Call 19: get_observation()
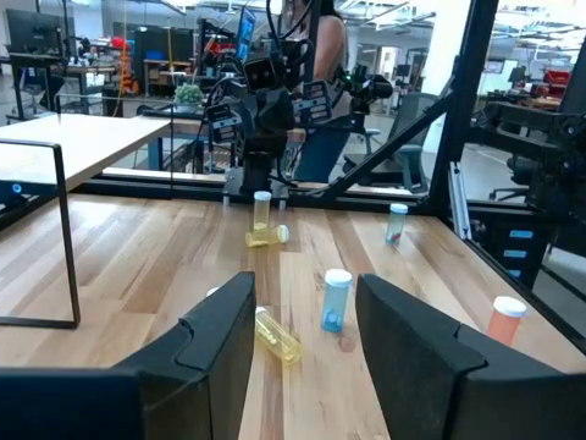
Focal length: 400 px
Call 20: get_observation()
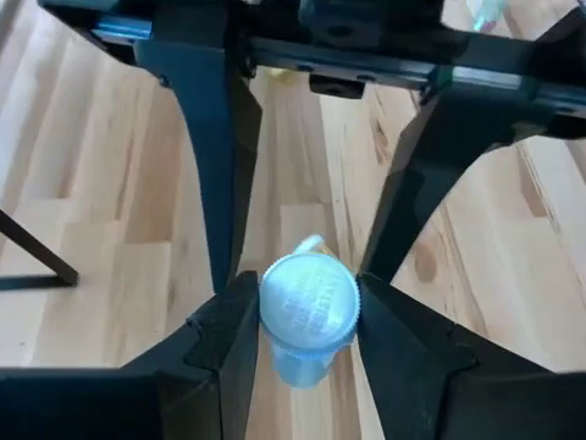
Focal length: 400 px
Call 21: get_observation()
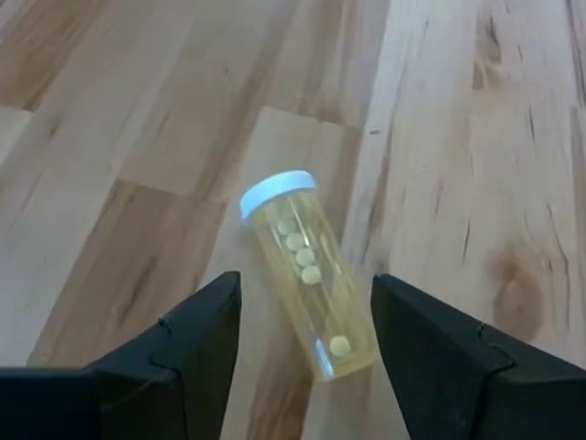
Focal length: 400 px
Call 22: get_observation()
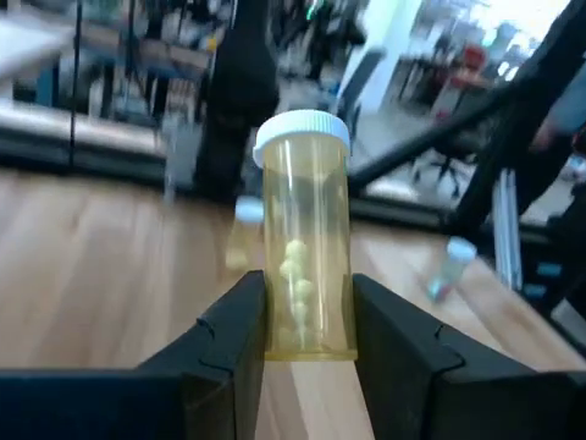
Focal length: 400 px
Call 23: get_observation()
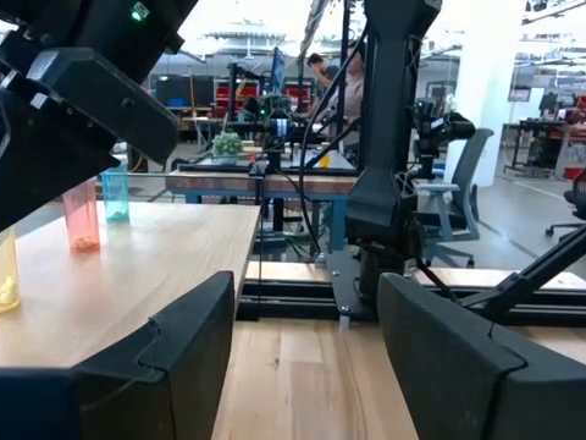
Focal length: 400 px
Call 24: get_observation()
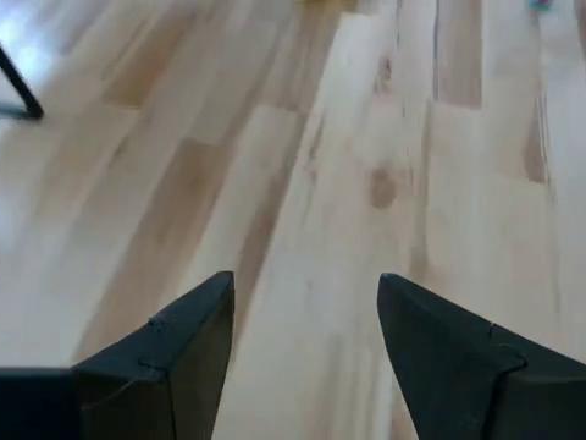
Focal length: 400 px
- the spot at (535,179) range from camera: 28.4 cm.
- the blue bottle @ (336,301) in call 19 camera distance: 39.4 cm.
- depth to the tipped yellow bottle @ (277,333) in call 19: 38.5 cm.
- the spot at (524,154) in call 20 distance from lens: 35.7 cm.
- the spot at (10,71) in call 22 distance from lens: 22.4 cm.
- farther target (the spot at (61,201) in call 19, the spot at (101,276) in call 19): The spot at (101,276) in call 19.
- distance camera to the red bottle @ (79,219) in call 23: 29.1 cm.
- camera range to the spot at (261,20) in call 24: 36.7 cm.
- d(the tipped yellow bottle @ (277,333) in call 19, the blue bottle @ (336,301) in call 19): 6.6 cm.
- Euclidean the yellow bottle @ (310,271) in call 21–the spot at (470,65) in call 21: 12.6 cm.
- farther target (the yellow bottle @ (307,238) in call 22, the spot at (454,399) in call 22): The yellow bottle @ (307,238) in call 22.
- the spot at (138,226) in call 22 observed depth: 36.9 cm.
